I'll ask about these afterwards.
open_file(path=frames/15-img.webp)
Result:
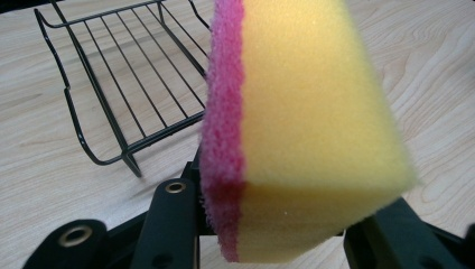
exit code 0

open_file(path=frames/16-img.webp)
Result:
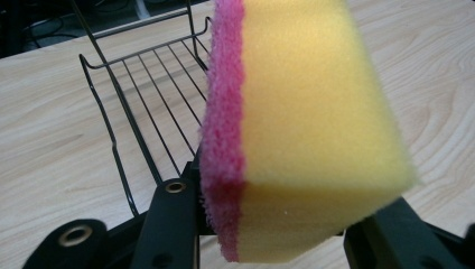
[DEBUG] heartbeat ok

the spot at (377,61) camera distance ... 319 millimetres
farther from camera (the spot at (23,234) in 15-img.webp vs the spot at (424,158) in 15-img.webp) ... the spot at (424,158) in 15-img.webp
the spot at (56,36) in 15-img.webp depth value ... 299 millimetres
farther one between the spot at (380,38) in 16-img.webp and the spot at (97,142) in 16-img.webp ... the spot at (380,38) in 16-img.webp
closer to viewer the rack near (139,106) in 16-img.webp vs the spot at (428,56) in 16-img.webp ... the rack near (139,106) in 16-img.webp
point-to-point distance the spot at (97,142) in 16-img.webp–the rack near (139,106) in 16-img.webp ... 57 millimetres
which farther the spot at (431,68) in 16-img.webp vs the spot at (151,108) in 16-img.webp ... the spot at (431,68) in 16-img.webp
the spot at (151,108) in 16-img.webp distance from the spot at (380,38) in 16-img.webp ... 330 millimetres
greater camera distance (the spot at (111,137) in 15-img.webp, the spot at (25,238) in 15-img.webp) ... the spot at (111,137) in 15-img.webp
